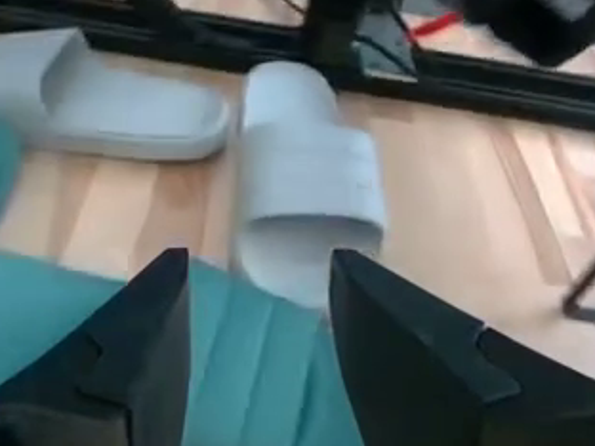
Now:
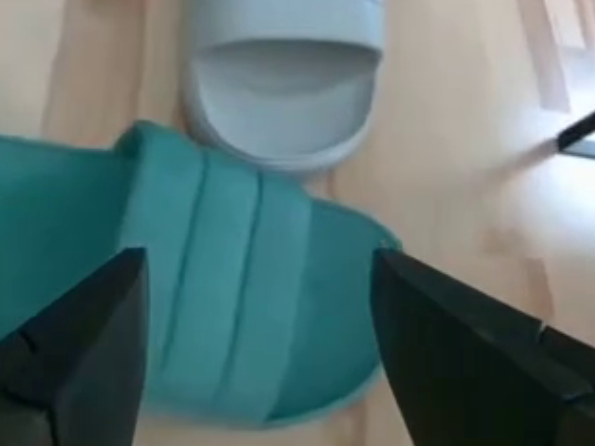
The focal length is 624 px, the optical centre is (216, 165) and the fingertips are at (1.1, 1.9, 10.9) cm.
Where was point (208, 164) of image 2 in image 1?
[237, 285]
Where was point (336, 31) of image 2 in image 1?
[342, 209]
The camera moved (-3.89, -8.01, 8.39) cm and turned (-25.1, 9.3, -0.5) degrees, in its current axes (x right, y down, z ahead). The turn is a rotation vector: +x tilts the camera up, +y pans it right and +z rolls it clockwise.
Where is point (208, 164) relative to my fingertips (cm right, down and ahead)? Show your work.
In image 1: (237, 285)
Lens distortion: small
With the camera's turn undone = (237, 285) rotated by (25.1, -9.3, 0.5) degrees = (133, 6)
Disparity in y = 6 − 164 = -158 px
Pixels from centre = 6 − 165 = -159 px
Depth = (focal length × move down − pixels from centre × move ahead) ÷ disparity = (624 × (-8.01) − (-159) × 8.39) ÷ (-158) = (-4998.24 − (-1334.01)) ÷ (-158) = -3664.23 ÷ (-158) = 23.2 cm
Right of the camera = (x − centre x) × depth ÷ focal length = (208 − 216) × 23.2 ÷ 624 = -0.3 cm
Down from the camera = (y − centre y) × depth ÷ focal length = (164 − 165) × 23.2 ÷ 624 = 0.0 cm
From the fingertips = (right, down, depth) − fingertips = (-0.3, 0.0, 23.2) − (1.1, 1.9, 10.9) = (-1.4, -1.9, 12.3) cm
Between the fingers? no
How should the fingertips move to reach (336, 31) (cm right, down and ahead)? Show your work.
In image 1: (342, 209)
Lens distortion: small
With the camera's turn undone = (342, 209) rotated by (25.1, -9.3, 0.5) degrees = (243, -73)
Disparity in y = -73 − 31 = -104 px
Pixels from centre = -73 − 165 = -238 px
Depth = (focal length × move down − pixels from centre × move ahead) ÷ disparity = (624 × (-8.01) − (-238) × 8.39) ÷ (-104) = (-4998.24 − (-1996.82)) ÷ (-104) = -3001.42 ÷ (-104) = 28.9 cm
Right of the camera = (x − centre x) × depth ÷ focal length = (336 − 216) × 28.9 ÷ 624 = 5.6 cm
Down from the camera = (y − centre y) × depth ÷ focal length = (31 − 165) × 28.9 ÷ 624 = -6.2 cm
From the fingertips = (right, down, depth) − fingertips = (5.6, -6.2, 28.9) − (1.1, 1.9, 10.9) = (4.5, -8.1, 18.0) cm
Between the fingers? no
